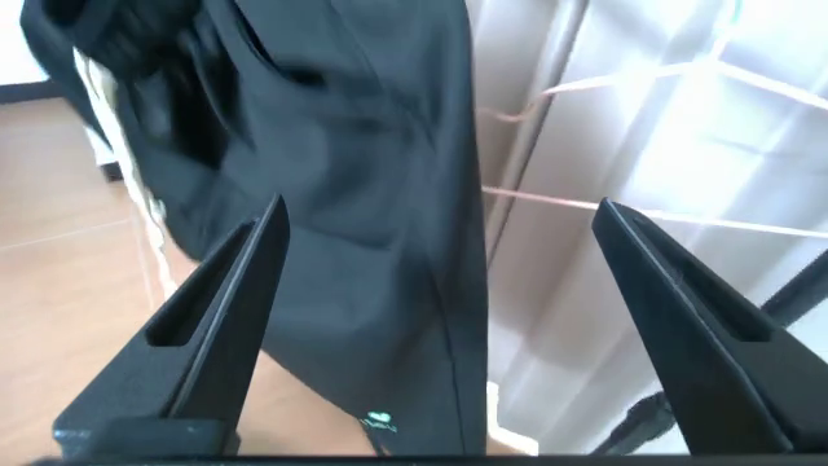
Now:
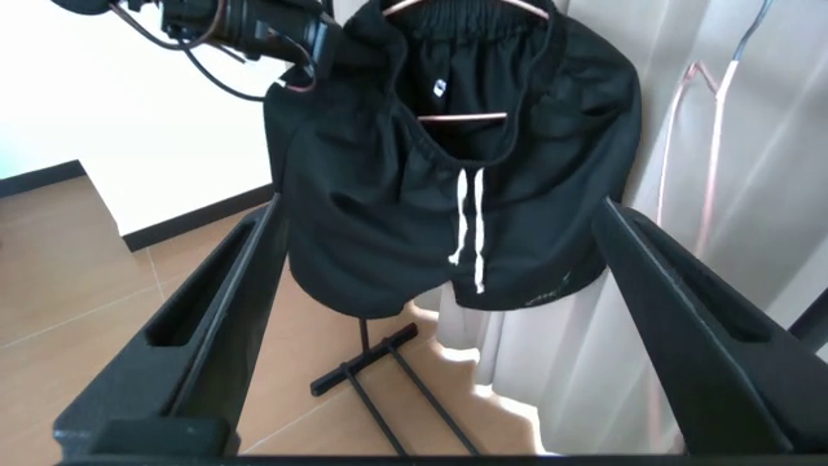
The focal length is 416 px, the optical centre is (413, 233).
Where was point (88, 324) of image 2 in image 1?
[55, 248]
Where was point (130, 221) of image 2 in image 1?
[110, 151]
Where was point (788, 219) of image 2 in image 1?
[767, 226]
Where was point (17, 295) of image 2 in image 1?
out of view
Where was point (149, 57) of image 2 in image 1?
out of view
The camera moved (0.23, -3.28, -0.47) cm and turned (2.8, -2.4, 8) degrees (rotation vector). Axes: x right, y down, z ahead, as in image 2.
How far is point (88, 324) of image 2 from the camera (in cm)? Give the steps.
Match in image 1: (55, 248)
Lens distortion: too large to triangulate
Estimated depth ~ 140.7 cm
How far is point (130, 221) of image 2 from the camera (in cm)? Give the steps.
Match in image 1: (110, 151)
Lens distortion: small
Without the rotation = (110, 151) rotated by (-2.8, 2.4, -8) degrees = (131, 214)
Shift in y = 214 - 221 = -7 px, too small to triangulate
Estimated depth ~ 168.1 cm
